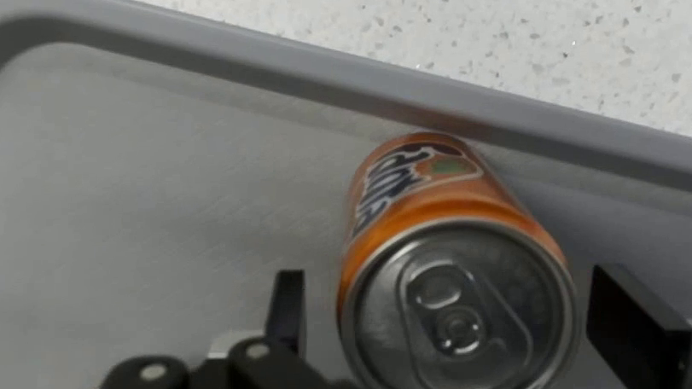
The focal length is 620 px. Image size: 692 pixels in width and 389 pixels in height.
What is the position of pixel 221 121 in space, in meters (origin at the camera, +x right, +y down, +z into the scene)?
(-0.047, -0.027, 0.234)

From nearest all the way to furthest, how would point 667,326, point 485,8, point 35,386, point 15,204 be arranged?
1. point 667,326
2. point 485,8
3. point 15,204
4. point 35,386

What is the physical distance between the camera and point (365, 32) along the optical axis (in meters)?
0.226

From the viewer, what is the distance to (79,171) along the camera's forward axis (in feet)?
0.793

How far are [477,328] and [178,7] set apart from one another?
0.517 feet

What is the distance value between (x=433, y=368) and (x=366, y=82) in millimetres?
106

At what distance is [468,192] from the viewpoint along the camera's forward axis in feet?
0.495

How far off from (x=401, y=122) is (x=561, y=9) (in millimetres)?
67

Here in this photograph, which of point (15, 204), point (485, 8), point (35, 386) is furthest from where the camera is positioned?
point (35, 386)

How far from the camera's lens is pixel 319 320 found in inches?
10.04

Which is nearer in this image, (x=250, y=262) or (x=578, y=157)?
(x=578, y=157)

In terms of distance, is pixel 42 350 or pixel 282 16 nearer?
pixel 282 16

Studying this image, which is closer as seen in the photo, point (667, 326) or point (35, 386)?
point (667, 326)

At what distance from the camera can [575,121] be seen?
0.703 ft

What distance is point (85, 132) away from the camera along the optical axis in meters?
0.237

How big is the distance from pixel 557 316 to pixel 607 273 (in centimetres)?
2.3

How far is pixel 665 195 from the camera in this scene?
0.774 feet

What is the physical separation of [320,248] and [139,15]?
10.7 cm

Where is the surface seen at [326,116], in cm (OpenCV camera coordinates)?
(-0.7, -2.9, 23.3)

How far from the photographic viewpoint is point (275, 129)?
0.234m

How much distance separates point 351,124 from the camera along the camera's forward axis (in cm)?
23.3

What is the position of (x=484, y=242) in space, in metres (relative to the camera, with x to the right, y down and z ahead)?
(0.031, 0.011, 0.139)
